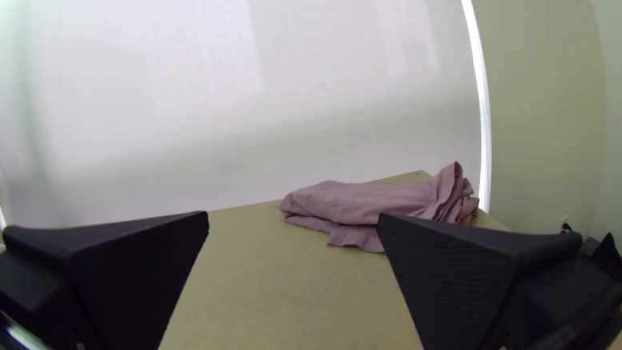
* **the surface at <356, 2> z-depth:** 55 centimetres
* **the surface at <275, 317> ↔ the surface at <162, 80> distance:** 58 centimetres
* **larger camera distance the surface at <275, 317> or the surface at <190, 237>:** the surface at <275, 317>
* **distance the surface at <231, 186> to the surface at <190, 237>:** 57 centimetres
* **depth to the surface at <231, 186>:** 64 centimetres
